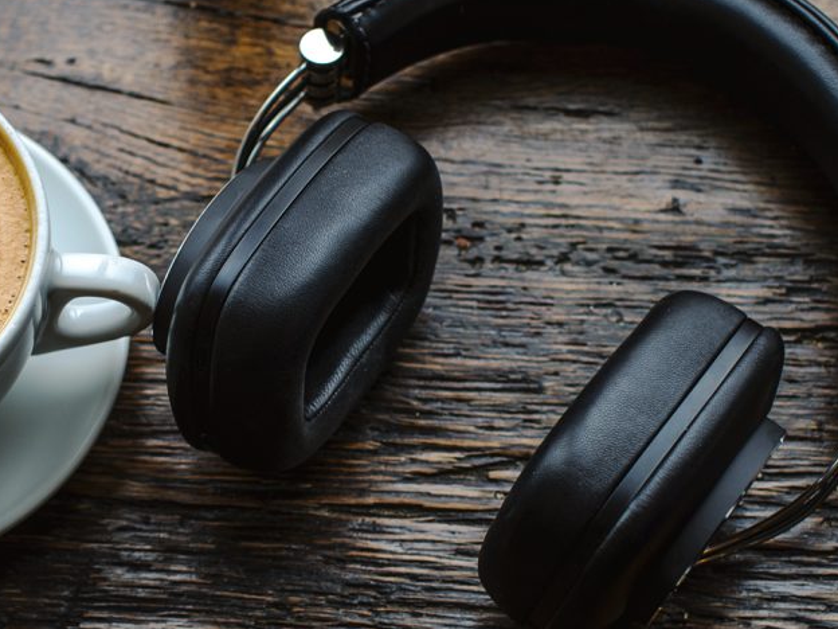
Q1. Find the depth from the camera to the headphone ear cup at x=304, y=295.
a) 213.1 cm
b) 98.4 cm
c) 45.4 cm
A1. c

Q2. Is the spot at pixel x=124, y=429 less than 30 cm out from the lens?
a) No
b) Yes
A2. a

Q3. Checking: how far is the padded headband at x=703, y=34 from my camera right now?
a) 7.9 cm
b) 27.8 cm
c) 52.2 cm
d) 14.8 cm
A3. c

